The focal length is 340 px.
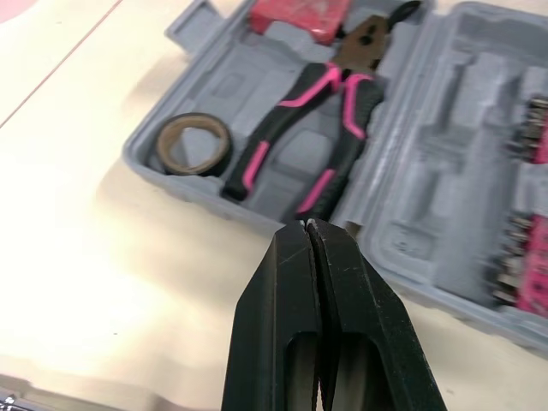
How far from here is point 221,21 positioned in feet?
0.747

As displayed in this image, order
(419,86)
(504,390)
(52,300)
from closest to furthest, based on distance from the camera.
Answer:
(504,390), (52,300), (419,86)

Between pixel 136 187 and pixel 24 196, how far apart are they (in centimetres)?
6.8

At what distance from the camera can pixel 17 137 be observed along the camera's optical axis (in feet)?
0.713

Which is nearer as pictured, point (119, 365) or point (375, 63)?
point (119, 365)

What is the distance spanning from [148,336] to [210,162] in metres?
0.091

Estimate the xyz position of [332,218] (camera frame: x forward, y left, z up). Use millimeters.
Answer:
(165, -28, -7)

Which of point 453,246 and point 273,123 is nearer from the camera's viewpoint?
point 453,246

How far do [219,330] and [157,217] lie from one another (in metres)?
0.071

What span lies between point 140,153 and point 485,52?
22.1 cm

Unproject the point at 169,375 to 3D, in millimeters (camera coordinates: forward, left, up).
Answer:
(150, 47, -77)

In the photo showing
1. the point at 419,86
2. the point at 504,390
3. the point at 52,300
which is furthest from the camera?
the point at 419,86

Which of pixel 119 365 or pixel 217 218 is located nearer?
pixel 119 365

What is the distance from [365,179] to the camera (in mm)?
174

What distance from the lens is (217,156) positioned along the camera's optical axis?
0.183 meters

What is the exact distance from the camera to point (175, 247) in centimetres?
17.7

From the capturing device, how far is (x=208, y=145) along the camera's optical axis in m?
0.194

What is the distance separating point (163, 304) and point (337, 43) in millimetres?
194

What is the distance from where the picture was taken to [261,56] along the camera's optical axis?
0.738 ft

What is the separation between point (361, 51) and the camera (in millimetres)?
210

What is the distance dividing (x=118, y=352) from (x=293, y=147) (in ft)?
0.439

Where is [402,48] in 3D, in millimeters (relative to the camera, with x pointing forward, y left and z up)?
(213, -81, 99)

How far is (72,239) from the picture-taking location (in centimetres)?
18.2
